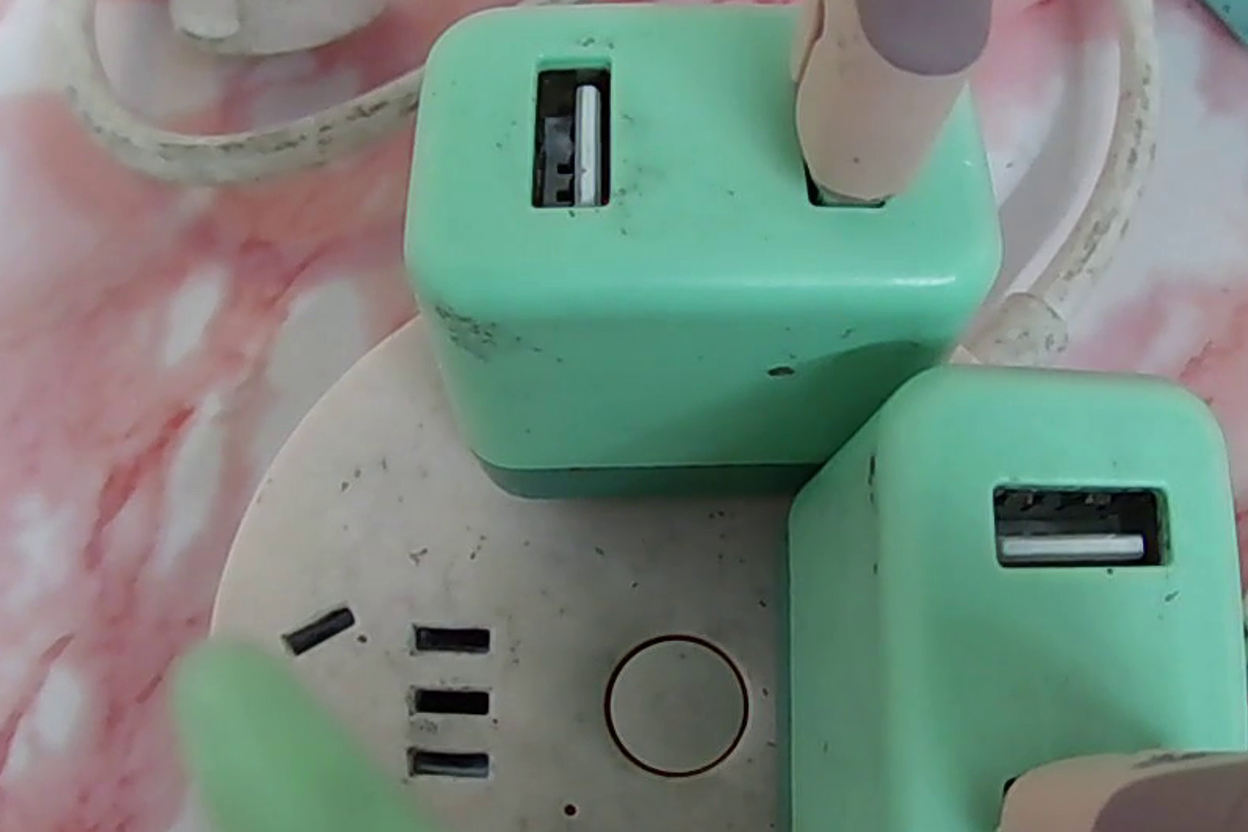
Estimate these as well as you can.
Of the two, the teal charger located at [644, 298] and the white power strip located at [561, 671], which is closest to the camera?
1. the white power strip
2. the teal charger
2.
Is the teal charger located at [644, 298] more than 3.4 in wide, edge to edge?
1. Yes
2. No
2.
